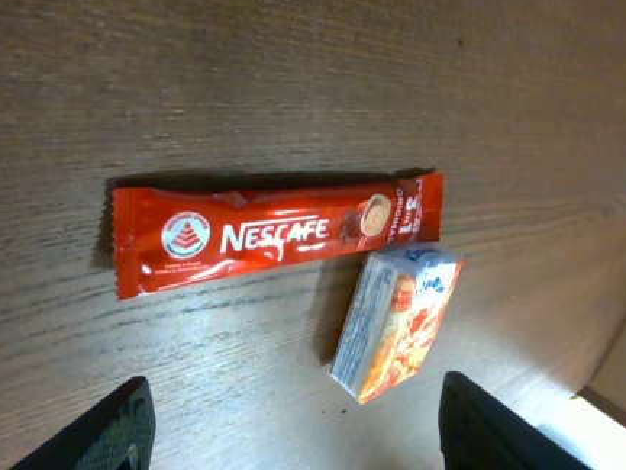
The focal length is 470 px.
Input: In this image, which is closer: the surface at column 607, row 177 or the surface at column 87, row 44?
Options: the surface at column 607, row 177 | the surface at column 87, row 44
Output: the surface at column 87, row 44
Input: Tell me the distance from the viewpoint to the surface at column 210, row 190.
Options: 153 millimetres | 57 millimetres | 251 millimetres | 93 millimetres
Output: 153 millimetres
Input: 100 millimetres — is the surface at column 16, row 353 closer than that to the camera?
Options: No | Yes
Output: No
Input: What is the depth value of the surface at column 623, row 369?
Options: 292 millimetres | 411 millimetres | 814 millimetres | 578 millimetres
Output: 814 millimetres
Input: camera-to-surface at column 210, row 335 minus camera-to-surface at column 213, row 251?
Options: 53 millimetres | 32 millimetres
Output: 32 millimetres
Input: Could you work out the distance between the surface at column 607, row 177 and the surface at column 16, row 353?
Options: 873 millimetres | 437 millimetres | 110 millimetres | 219 millimetres
Output: 437 millimetres
